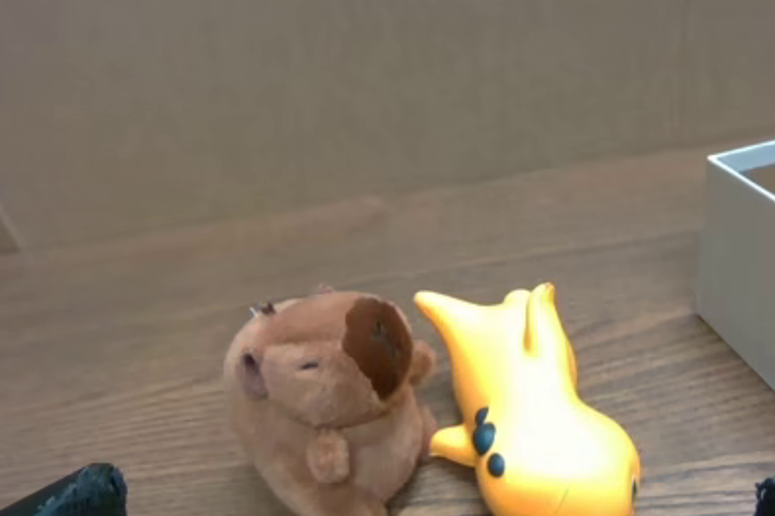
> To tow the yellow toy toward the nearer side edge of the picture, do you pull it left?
no
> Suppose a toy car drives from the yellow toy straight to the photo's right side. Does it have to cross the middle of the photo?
no
